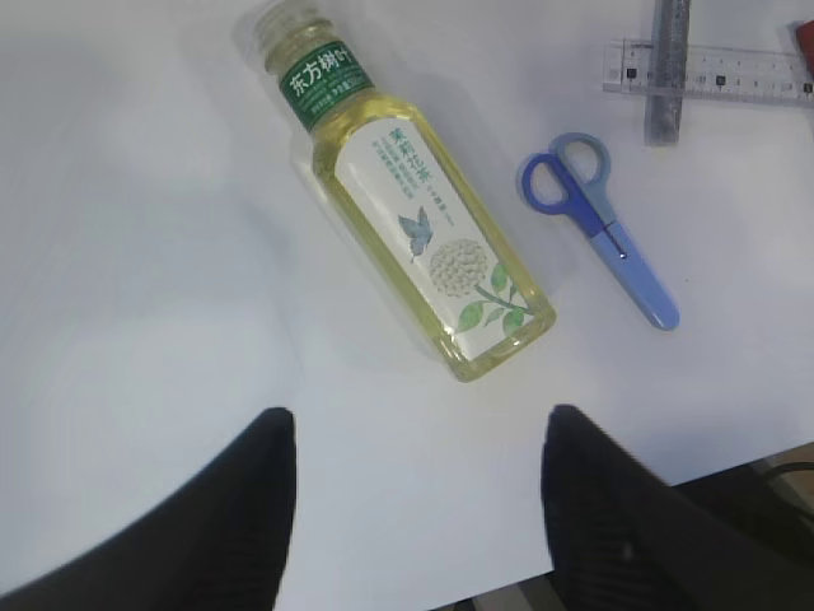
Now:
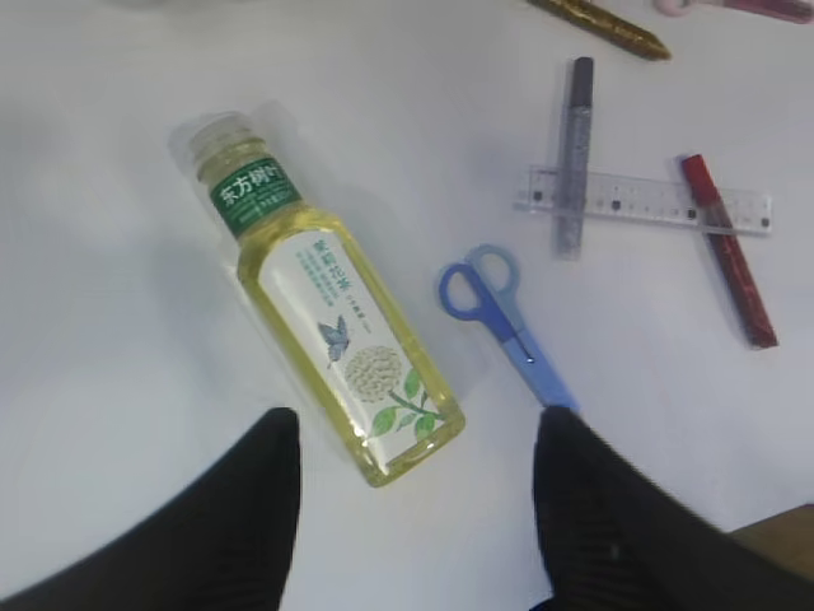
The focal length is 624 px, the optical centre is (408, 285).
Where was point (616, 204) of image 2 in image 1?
[720, 79]
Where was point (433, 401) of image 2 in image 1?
[521, 296]
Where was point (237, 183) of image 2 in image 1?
[306, 70]
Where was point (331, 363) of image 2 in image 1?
[413, 257]
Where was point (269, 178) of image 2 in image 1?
[338, 63]
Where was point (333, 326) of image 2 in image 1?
[415, 219]
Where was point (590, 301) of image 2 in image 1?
[689, 190]
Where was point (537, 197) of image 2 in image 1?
[630, 75]
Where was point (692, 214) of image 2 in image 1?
[808, 89]
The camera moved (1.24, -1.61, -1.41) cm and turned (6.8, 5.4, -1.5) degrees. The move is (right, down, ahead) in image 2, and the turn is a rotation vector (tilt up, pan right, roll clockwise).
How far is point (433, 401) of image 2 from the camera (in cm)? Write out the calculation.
Match in image 1: (521, 296)
Lens distortion: small
Corrected for the turn = (521, 296) rotated by (-6.8, -5.4, 1.5) degrees = (461, 372)
Disparity in y = 372 - 401 = -29 px
Pixels from centre = 372 - 285 = 87 px
Depth = (focal length · move down - pixels from centre · move ahead) / disparity = (624 · (-1.61) - 87 · (-1.41)) / (-29) = (-1004.64 - (-122.67)) / (-29) = -881.97 / (-29) = 30.4 cm
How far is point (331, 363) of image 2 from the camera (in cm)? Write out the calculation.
Match in image 1: (413, 257)
Lens distortion: small
Corrected for the turn = (413, 257) rotated by (-6.8, -5.4, 1.5) degrees = (354, 331)
Disparity in y = 331 - 363 = -32 px
Pixels from centre = 331 - 285 = 46 px
Depth = (focal length · move down - pixels from centre · move ahead) / disparity = (624 · (-1.61) - 46 · (-1.41)) / (-32) = (-1004.64 - (-64.86)) / (-32) = -939.78 / (-32) = 29.4 cm
